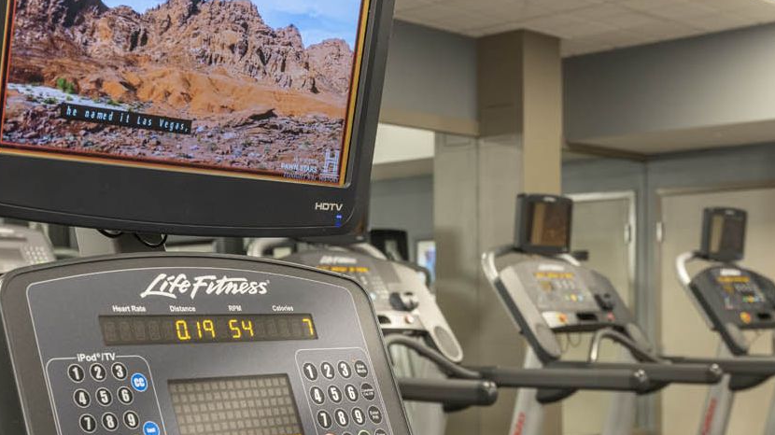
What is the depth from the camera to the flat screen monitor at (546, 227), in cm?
510.2
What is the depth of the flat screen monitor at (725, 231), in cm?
607.0
